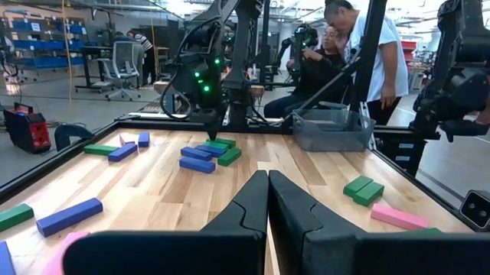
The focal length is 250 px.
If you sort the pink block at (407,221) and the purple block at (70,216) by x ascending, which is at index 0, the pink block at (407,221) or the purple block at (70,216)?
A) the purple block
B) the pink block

A

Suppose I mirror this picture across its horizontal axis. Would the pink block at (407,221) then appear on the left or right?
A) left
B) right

B

